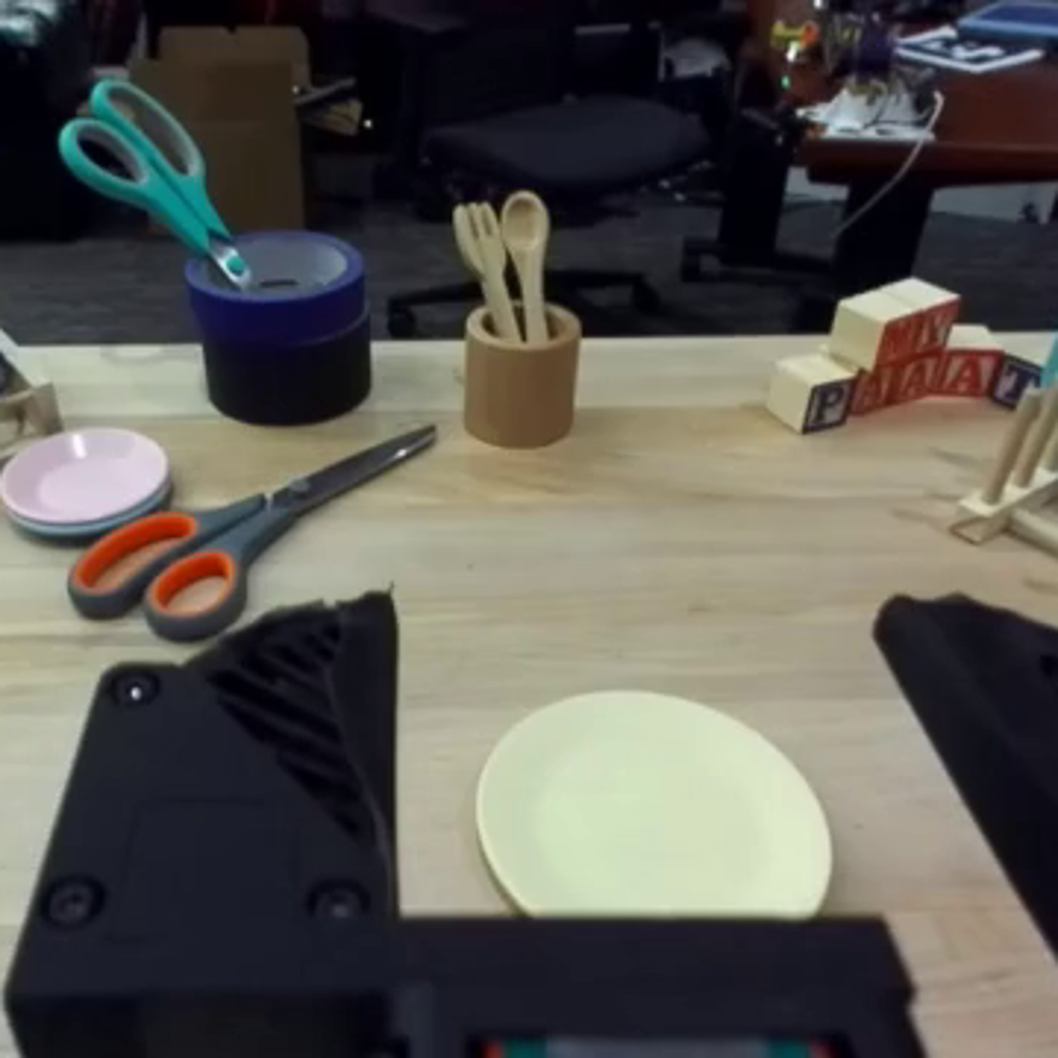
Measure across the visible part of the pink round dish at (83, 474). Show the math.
Real span ~ 7.9 cm
Edges: (1, 476), (166, 476)
Span in pixels = 166 - 1 = 165 px
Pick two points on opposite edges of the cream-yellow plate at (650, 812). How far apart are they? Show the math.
Real span ~ 11.6 cm
Edges: (477, 800), (818, 806)
Span in pixels = sqrt((818 - 477)**2 + (806 - 800)**2) = 341 px
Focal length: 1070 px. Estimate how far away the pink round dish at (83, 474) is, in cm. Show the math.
Distance = focal length * real span / span in pixels = 1070 * 7.9 / 165 = 51.2 cm
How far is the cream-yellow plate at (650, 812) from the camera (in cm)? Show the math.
Distance = focal length * real span / span in pixels = 1070 * 11.6 / 341 = 36.4 cm
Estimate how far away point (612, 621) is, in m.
0.449
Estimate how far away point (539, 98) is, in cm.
232.4
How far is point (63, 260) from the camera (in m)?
3.010
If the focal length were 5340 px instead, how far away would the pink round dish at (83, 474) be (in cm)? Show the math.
Distance = focal length * real span / span in pixels = 5340 * 7.9 / 165 = 255.7 cm
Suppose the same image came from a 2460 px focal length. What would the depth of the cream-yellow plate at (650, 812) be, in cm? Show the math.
Distance = focal length * real span / span in pixels = 2460 * 11.6 / 341 = 83.7 cm
